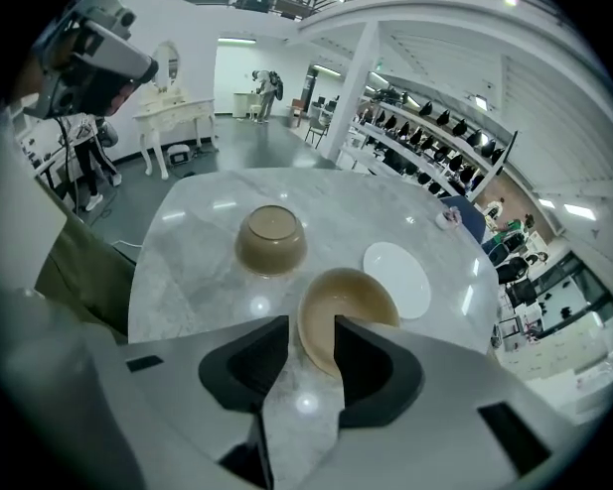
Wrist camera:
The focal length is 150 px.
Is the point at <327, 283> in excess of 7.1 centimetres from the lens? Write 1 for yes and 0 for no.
1
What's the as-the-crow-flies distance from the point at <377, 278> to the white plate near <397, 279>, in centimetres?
Around 4.7 centimetres.
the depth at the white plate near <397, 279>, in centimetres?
It's about 23.9 centimetres away.
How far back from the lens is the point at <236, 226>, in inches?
Roughly 9.5 inches from the viewpoint.
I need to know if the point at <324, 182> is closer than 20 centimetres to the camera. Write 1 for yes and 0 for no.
0
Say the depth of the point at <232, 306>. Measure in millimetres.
It's 165 millimetres away.
